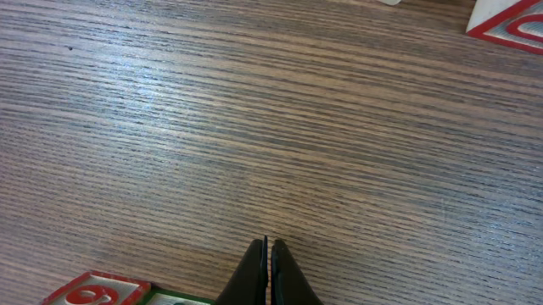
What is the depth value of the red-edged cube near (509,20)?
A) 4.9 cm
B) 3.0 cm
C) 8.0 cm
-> C
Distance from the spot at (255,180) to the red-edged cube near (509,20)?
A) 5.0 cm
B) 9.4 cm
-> B
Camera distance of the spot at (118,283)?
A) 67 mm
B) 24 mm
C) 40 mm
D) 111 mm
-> D
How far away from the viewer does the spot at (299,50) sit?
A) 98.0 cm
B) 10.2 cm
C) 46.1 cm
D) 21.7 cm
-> B
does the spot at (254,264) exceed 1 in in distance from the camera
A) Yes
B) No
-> A
